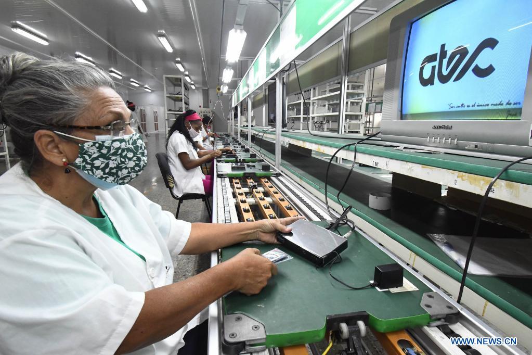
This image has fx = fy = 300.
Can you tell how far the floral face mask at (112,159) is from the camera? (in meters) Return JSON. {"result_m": 0.508}
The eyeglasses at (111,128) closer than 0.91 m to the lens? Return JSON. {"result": true}
